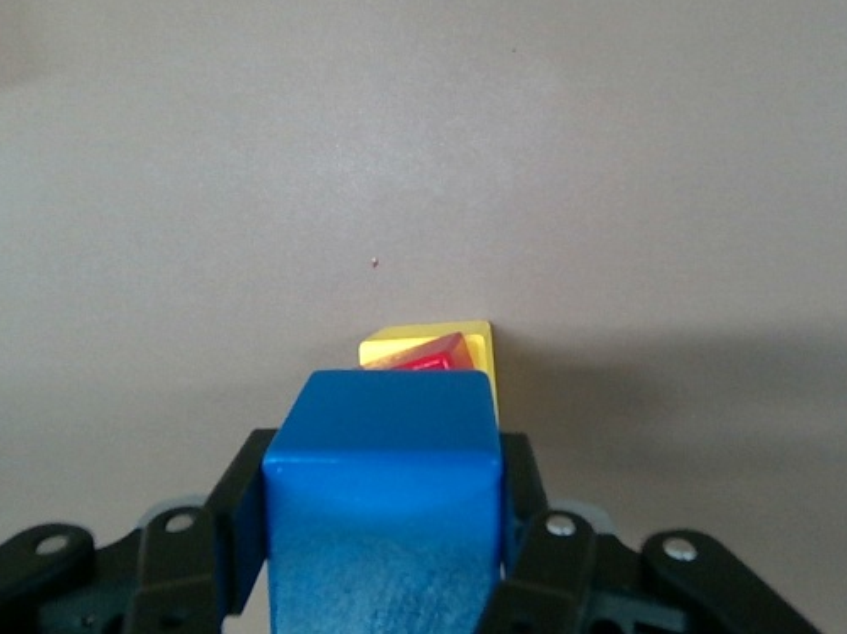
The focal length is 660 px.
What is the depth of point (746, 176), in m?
0.281
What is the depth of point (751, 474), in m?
0.278
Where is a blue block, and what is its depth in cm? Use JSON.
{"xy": [382, 501], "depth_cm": 12.5}
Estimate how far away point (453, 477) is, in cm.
12.4
